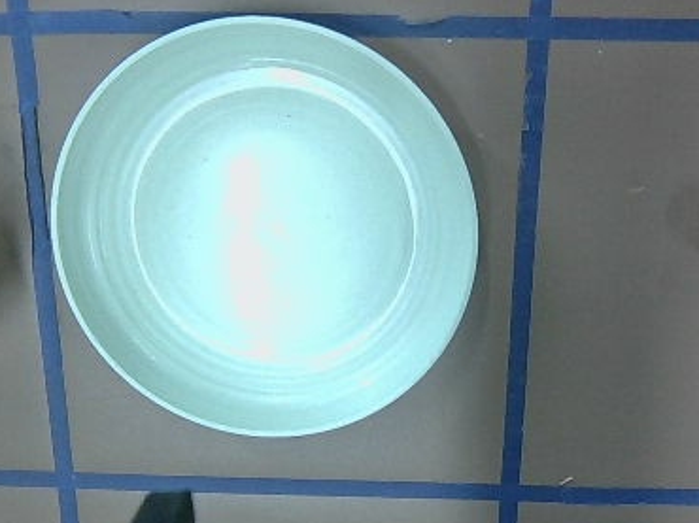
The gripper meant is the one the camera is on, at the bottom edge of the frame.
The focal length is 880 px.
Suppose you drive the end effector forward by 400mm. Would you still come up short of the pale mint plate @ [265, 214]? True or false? False
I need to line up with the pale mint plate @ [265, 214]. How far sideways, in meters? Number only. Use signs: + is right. -0.080
